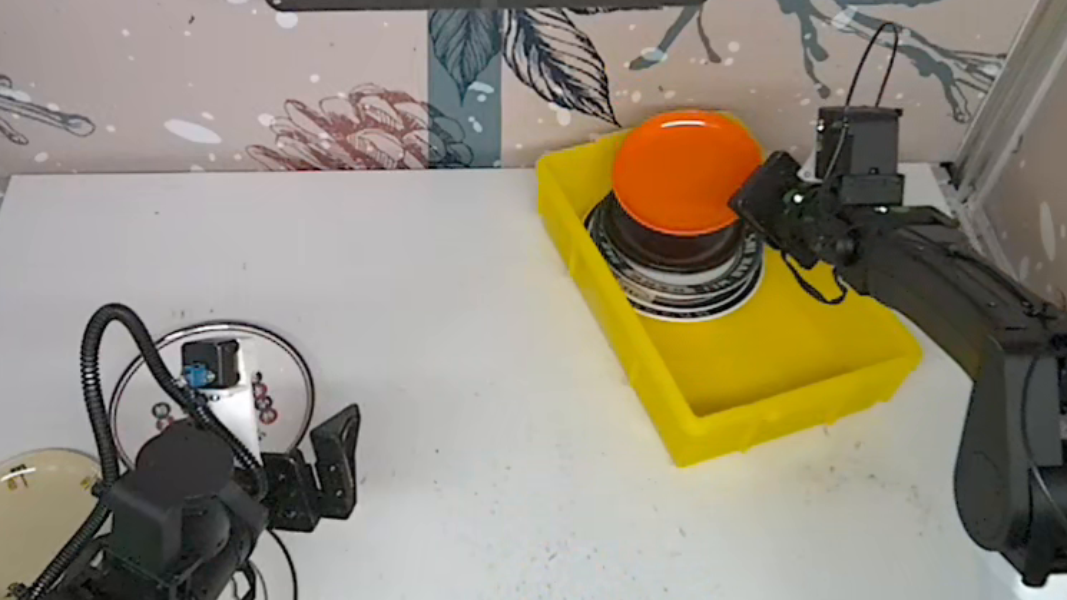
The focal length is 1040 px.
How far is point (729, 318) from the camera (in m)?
1.089
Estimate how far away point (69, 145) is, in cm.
125.3
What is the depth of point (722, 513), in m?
0.970
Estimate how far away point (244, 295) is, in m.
1.150
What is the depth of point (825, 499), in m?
0.982
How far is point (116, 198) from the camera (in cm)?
124.4
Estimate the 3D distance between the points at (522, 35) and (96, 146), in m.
0.525
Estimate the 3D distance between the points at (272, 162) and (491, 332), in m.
0.379
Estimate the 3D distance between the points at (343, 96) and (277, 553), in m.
0.543
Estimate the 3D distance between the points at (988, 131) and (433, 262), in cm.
67.4
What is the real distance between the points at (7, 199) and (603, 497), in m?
0.782
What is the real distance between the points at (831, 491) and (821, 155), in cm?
33.2
